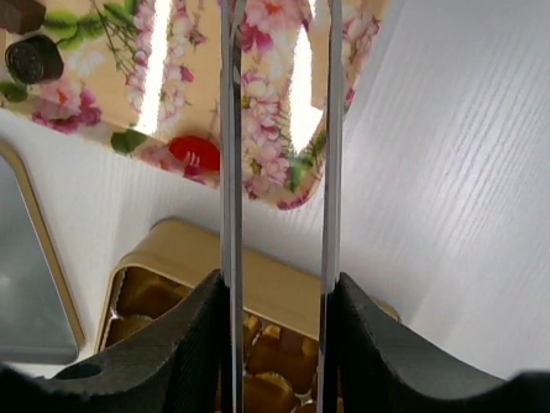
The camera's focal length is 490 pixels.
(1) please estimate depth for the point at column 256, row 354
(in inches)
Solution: 11.5 inches
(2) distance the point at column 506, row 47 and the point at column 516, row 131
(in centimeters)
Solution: 4.4 centimeters
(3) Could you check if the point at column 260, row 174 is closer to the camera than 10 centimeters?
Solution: No
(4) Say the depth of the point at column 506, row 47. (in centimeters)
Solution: 23.8 centimeters
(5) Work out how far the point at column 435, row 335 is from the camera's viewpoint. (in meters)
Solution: 0.316 meters
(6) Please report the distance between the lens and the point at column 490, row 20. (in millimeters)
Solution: 234 millimeters
